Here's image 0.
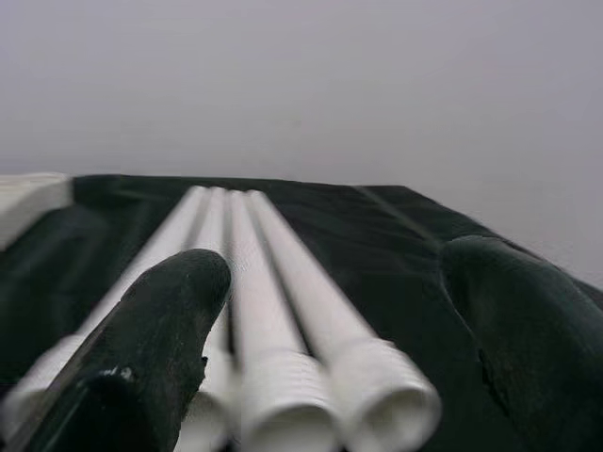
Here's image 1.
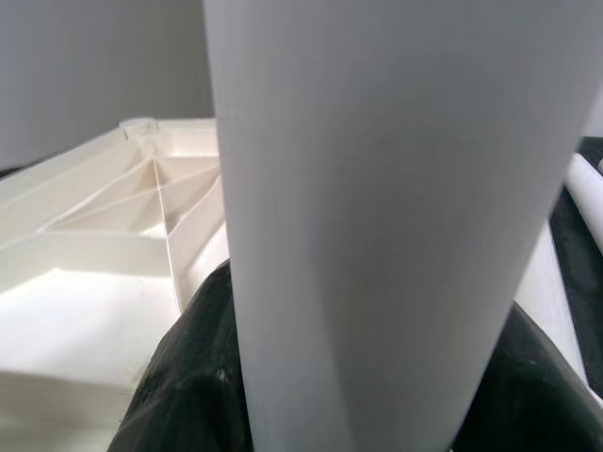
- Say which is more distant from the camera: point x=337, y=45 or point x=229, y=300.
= point x=229, y=300
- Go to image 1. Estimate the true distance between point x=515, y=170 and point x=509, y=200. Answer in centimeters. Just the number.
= 0.4
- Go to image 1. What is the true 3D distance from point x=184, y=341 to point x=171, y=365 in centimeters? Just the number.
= 0.4
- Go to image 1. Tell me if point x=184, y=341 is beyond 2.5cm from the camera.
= yes
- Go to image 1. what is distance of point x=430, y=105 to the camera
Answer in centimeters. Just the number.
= 4.4
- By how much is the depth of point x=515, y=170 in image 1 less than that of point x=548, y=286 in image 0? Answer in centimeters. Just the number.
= 2.0
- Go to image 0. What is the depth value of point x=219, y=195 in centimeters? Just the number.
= 51.9
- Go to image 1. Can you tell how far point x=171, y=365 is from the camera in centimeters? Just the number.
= 5.7
